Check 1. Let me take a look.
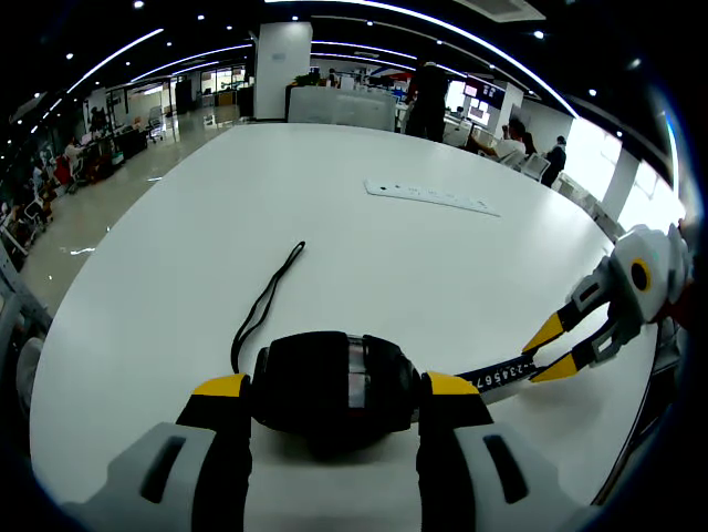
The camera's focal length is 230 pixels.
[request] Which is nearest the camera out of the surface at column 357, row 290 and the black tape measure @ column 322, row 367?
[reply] The black tape measure @ column 322, row 367.
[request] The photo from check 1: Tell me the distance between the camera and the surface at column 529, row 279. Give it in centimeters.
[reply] 27.8 cm.
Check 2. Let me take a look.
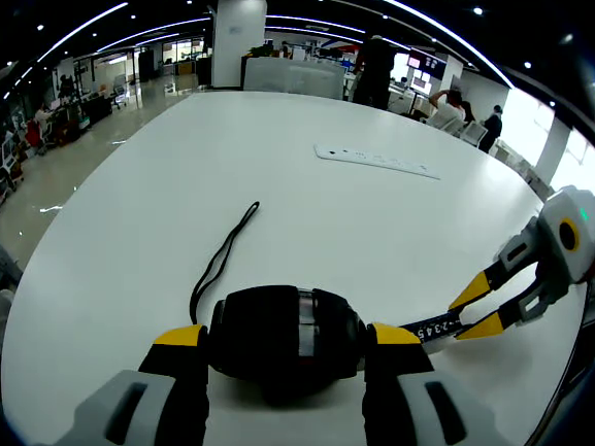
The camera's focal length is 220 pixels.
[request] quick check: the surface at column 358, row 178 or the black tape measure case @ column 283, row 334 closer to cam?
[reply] Closer: the black tape measure case @ column 283, row 334
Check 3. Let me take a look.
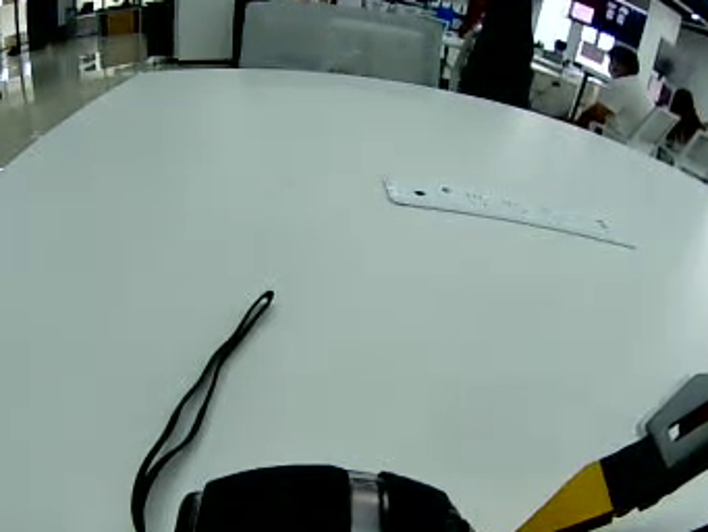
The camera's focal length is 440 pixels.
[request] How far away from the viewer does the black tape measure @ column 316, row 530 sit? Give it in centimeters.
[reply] Looks like 7.8 cm.
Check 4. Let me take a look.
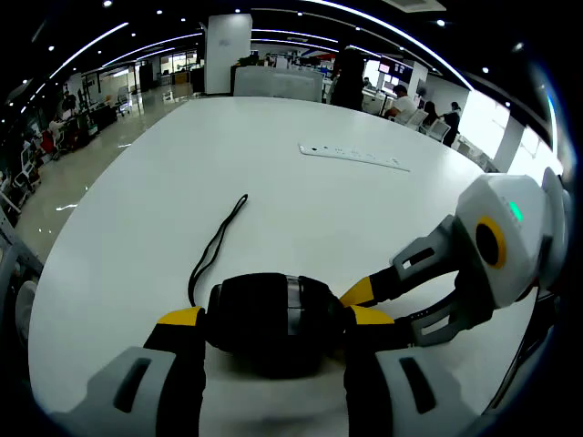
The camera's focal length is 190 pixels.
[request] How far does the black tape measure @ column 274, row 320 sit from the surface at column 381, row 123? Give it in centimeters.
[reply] 97.4 cm
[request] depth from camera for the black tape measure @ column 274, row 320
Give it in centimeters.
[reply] The camera is 8.1 cm from the black tape measure @ column 274, row 320.
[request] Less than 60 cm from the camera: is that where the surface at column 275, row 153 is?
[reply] yes
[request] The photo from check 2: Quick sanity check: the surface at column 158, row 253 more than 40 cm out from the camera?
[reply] no
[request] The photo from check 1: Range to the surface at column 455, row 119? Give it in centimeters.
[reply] Roughly 322.4 cm from the viewpoint.
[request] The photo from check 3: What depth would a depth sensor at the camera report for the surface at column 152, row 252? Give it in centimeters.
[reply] It's 28.8 cm away.
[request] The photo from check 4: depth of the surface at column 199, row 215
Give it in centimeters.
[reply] The surface at column 199, row 215 sits about 23.1 cm away.
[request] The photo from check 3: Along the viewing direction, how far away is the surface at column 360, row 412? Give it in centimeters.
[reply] About 20.6 cm.
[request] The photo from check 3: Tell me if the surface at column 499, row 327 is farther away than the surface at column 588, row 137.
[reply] no
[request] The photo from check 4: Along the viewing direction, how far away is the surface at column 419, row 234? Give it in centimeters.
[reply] Depth: 25.8 cm.
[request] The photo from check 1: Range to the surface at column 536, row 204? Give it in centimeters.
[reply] Estimated at 57.7 cm.
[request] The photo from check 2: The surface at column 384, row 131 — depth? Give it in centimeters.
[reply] Estimated at 58.7 cm.
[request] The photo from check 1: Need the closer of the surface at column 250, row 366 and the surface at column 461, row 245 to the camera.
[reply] The surface at column 250, row 366.
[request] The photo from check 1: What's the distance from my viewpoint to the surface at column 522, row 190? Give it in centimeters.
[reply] It's roughly 64.3 cm from the lens.
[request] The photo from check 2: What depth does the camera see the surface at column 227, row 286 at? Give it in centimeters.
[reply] About 18.1 cm from the camera.
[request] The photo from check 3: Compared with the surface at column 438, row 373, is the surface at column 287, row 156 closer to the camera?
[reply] no
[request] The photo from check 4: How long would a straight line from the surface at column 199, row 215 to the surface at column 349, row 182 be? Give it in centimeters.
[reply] ~25.3 cm
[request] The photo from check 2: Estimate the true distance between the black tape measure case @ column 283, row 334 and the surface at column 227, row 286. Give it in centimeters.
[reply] Close to 11.5 cm.
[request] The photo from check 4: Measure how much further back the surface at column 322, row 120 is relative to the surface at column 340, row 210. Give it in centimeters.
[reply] 30.6 cm, approximately.
